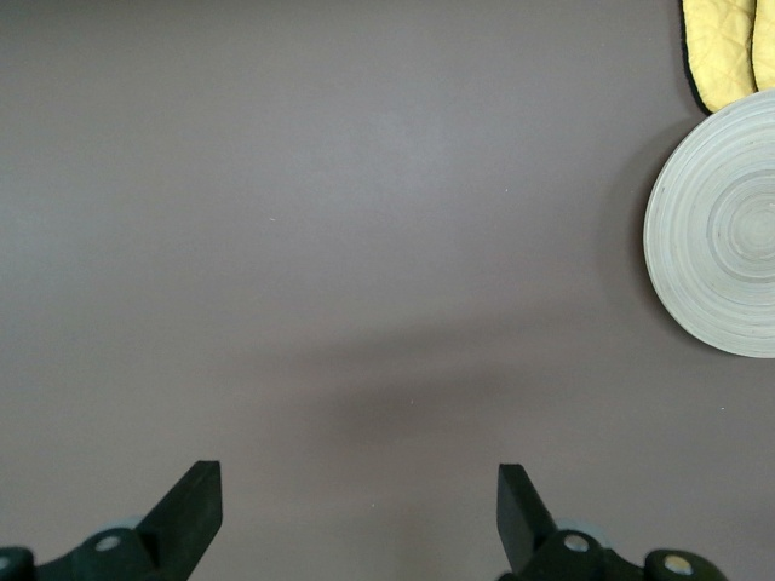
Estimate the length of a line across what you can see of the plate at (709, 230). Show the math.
Actual size ≈ 25.3 cm
Edges: (709, 118), (709, 344)
Size in the image = 344 - 118 = 226 px
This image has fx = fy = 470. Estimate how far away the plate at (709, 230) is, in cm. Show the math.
Depth = focal length * actual size / size in the image = 470 * 25.3 / 226 = 52.6 cm
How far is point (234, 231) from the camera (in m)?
0.557
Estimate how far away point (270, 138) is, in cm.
54.1
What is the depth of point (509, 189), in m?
0.544
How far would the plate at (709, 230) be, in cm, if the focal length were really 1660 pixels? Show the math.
Depth = focal length * actual size / size in the image = 1660 * 25.3 / 226 = 185.8 cm
